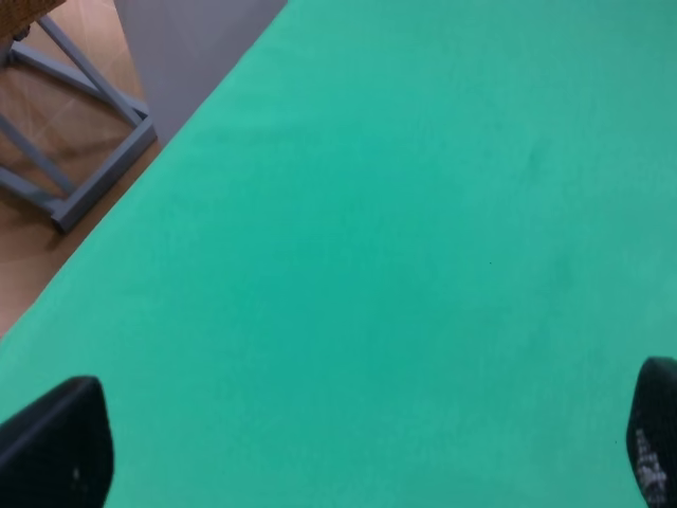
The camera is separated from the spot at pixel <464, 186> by 41.9 centimeters.
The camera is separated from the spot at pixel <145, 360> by 34.8 centimeters.
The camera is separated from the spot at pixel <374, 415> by 34.1 centimeters.
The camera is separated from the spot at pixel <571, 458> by 33.6 centimeters.
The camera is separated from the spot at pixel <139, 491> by 31.5 centimeters.
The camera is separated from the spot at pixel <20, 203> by 132.2 centimeters.
